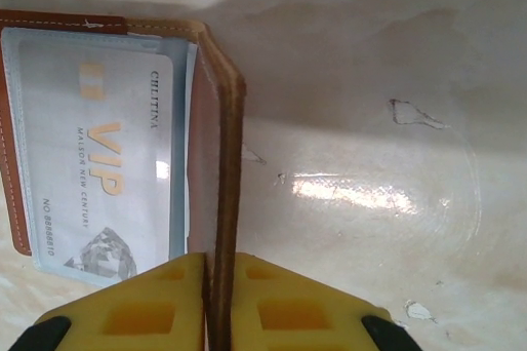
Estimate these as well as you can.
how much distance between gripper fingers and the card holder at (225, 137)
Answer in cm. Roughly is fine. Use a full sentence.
Measured from the fingertips, the card holder at (225, 137) is 5 centimeters away.
